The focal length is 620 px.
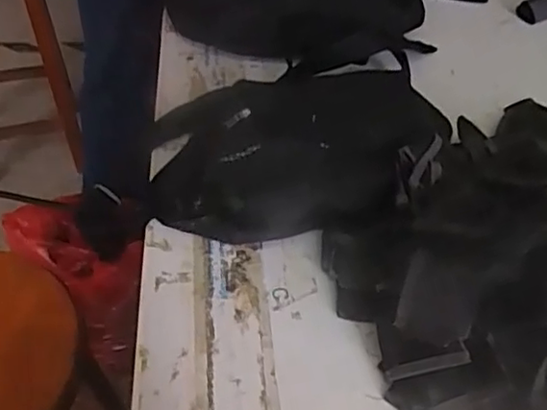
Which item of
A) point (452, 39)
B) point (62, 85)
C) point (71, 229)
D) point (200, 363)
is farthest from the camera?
point (62, 85)

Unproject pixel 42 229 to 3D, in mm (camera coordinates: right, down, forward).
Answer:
(-458, 50, 1198)

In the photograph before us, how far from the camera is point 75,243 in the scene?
3.933ft

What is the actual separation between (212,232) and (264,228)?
0.144 feet

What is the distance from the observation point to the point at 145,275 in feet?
1.567

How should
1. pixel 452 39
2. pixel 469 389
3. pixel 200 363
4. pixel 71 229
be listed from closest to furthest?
pixel 469 389 < pixel 200 363 < pixel 452 39 < pixel 71 229

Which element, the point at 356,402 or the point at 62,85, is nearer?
the point at 356,402

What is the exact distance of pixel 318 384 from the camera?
1.397 ft

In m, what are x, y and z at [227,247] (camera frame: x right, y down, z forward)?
(-0.038, 0.034, 0.497)

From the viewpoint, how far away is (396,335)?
414 mm

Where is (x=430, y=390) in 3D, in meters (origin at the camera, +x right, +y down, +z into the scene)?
(0.096, 0.115, 0.399)

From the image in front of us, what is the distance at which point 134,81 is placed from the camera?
104.2 cm

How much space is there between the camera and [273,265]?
0.488 metres

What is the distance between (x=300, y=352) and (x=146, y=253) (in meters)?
0.145

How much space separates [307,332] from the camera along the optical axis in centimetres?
45.4

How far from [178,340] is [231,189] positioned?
0.116 m

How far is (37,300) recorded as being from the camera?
0.678 metres

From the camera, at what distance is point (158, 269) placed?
481 mm

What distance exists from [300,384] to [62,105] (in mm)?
1463

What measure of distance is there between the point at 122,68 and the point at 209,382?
0.716 meters

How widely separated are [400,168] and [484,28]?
1.209 ft

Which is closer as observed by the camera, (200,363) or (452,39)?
(200,363)
